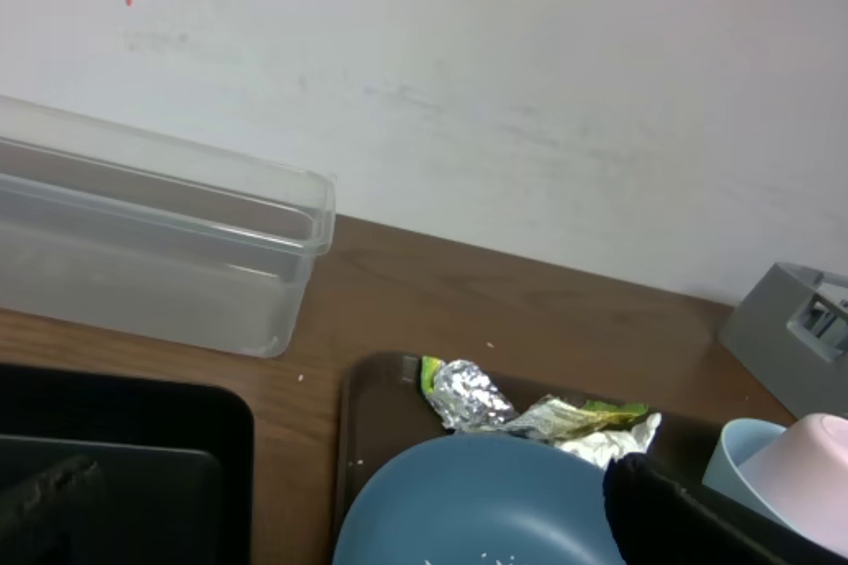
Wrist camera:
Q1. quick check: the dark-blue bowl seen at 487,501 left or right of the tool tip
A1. Right.

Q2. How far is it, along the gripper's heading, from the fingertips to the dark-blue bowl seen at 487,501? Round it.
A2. 14cm.

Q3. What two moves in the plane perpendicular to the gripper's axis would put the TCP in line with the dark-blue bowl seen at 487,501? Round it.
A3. Right 7cm / down 16cm.

